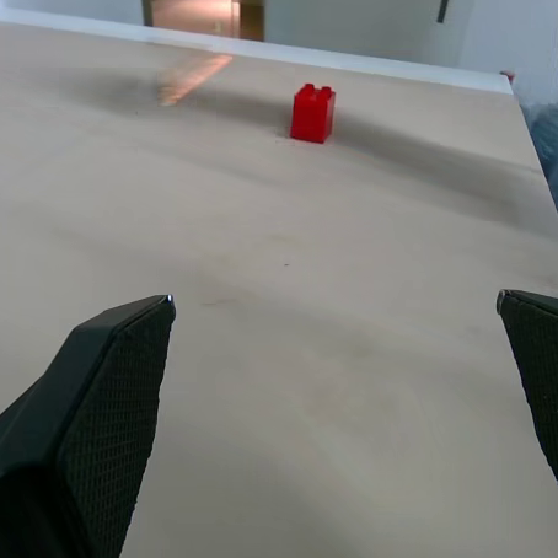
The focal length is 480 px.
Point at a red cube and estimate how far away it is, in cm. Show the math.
Pixel: (314, 113)
Opposite edges: (309, 142), (316, 87)
Size in the image = sqrt((316 - 309)^2 + (142 - 87)^2) = 55 px
Physical size ≈ 4.8 cm
Depth = focal length * physical size / size in the image = 480 * 4.8 / 55 = 41.9 cm
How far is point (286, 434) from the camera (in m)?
0.202
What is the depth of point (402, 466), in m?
0.194
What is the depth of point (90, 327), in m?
0.076
